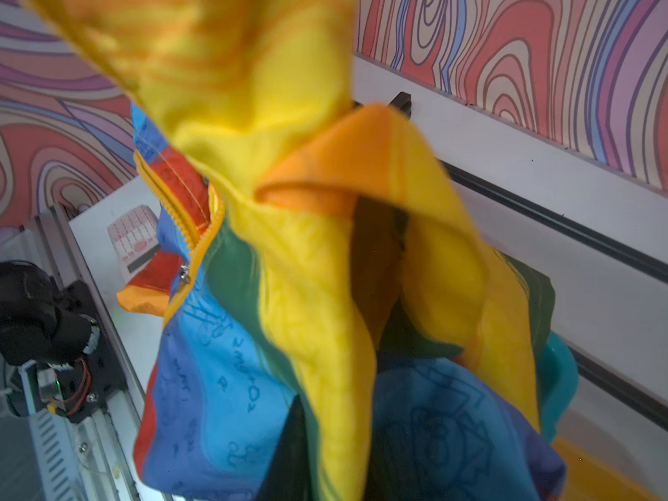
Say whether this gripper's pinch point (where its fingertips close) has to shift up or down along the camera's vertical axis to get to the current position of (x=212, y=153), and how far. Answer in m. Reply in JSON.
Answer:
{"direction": "up", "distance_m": 0.067}

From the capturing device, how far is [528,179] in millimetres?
476

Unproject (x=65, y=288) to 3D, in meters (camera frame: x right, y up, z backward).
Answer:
(-0.431, -0.057, -0.422)

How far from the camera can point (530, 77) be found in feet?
1.665

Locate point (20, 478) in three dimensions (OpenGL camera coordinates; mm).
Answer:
(-373, -253, -309)

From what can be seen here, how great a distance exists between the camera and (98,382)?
0.350 m

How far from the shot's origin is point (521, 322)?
0.693 ft

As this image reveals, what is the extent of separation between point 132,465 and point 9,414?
0.199 meters

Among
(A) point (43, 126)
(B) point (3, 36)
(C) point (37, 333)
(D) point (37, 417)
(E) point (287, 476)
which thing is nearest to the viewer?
(E) point (287, 476)

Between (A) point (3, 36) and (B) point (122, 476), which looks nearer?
(B) point (122, 476)

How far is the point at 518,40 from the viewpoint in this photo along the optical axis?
0.489 meters

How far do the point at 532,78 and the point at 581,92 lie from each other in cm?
7.5

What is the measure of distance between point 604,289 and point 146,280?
538 millimetres

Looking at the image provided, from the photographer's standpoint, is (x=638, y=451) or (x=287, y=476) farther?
(x=638, y=451)

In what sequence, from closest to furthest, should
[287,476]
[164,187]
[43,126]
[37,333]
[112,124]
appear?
1. [287,476]
2. [164,187]
3. [37,333]
4. [43,126]
5. [112,124]

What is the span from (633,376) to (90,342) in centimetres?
66.9

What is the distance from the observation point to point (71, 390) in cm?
34.7

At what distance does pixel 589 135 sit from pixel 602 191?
105 millimetres

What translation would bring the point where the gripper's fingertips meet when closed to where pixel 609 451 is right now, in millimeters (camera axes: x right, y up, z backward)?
(282, -138, -206)

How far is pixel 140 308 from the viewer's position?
0.840ft

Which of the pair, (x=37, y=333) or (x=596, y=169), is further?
(x=596, y=169)

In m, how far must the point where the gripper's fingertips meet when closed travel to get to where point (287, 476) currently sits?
0.035

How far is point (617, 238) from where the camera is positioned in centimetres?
41.5

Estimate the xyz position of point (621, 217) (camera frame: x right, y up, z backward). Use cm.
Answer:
(41.1, 4.5, -43.1)

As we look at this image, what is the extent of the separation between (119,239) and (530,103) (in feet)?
2.495

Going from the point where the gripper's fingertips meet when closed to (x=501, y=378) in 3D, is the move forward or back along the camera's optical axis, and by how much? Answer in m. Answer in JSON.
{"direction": "forward", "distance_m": 0.089}

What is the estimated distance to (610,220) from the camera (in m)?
0.430
